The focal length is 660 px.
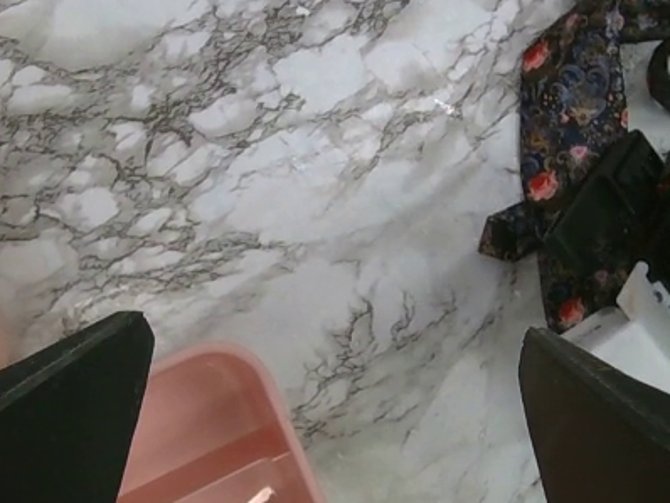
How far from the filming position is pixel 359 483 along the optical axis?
0.392 m

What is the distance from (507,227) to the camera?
0.419 metres

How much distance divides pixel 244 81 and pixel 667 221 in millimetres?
247

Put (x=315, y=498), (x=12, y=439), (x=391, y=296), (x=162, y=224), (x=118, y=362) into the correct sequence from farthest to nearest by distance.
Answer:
(x=391, y=296) → (x=162, y=224) → (x=315, y=498) → (x=118, y=362) → (x=12, y=439)

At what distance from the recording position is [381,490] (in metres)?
0.395

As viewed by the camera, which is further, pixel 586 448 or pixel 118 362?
pixel 118 362

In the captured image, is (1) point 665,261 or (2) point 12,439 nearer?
(2) point 12,439

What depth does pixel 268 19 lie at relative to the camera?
0.405 metres

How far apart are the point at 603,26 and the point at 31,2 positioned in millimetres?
336

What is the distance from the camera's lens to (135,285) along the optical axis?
37.4 centimetres

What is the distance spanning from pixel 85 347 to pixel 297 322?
0.275 meters

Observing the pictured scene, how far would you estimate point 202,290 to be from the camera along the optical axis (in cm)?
38.2

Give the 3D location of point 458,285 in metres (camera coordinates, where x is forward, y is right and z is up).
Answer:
(0.418, 0.079, -0.022)

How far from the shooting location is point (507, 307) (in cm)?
42.5

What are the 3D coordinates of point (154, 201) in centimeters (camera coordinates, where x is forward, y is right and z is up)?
(38.0, -10.3, 2.9)

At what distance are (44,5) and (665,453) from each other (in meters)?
0.397

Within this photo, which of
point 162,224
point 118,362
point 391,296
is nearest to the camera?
point 118,362

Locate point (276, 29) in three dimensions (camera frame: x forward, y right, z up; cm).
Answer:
(40.6, -3.5, 13.6)

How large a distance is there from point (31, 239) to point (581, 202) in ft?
0.960

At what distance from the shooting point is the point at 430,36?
1.408 ft

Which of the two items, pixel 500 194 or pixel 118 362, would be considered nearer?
pixel 118 362

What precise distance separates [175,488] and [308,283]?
13.6 cm

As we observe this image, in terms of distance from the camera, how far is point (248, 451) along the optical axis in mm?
348
